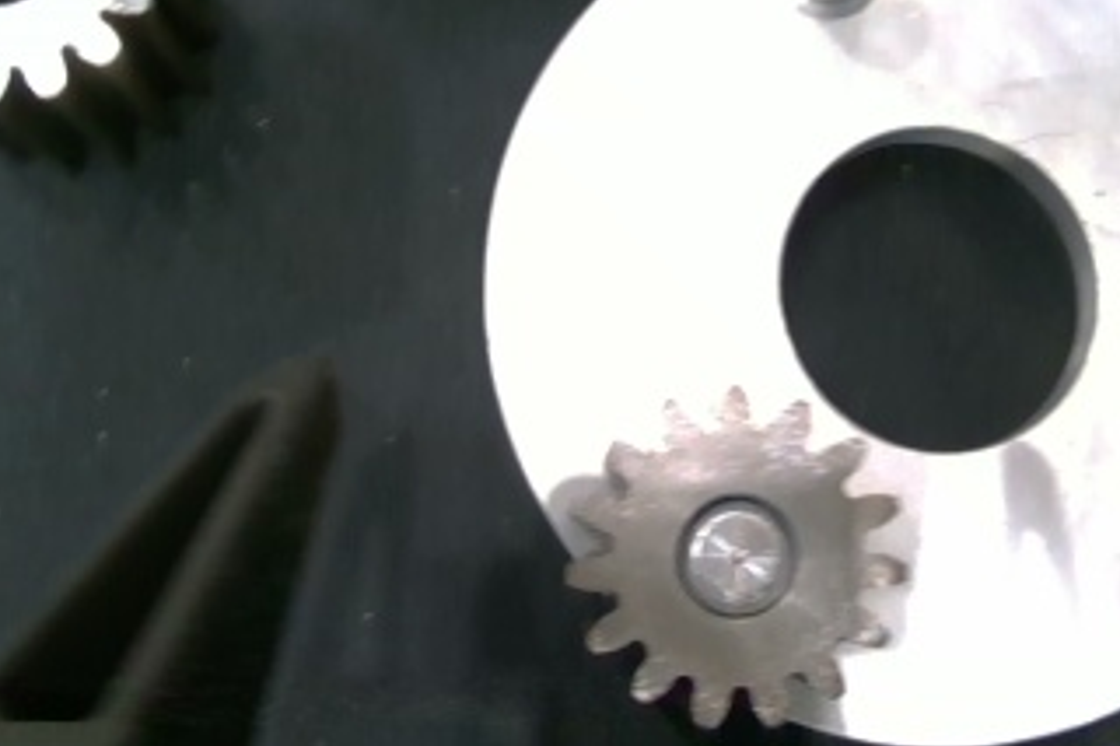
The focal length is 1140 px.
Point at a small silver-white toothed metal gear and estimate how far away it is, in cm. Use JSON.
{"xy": [733, 565], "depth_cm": 15.2}
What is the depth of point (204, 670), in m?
0.088
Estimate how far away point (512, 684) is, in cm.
16.7
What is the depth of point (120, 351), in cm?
16.7
